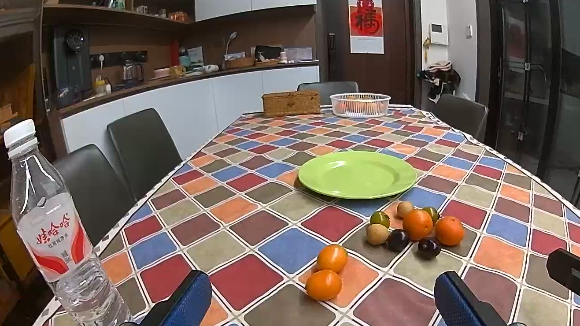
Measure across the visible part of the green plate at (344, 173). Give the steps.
Actual size ≈ 21.8 cm
Opposite edges: (298, 175), (416, 175)
Size in pixels = 416 - 298 = 118 px
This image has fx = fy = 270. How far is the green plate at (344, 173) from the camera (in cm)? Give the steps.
Distance from the camera = focal length * actual size / size in pixels = 270 * 21.8 / 118 = 49.9 cm
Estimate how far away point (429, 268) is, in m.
0.288
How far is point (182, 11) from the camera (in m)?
1.749
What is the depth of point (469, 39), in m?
1.726
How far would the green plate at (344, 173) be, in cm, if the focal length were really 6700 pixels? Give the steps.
Distance from the camera = focal length * actual size / size in pixels = 6700 * 21.8 / 118 = 1237.8 cm
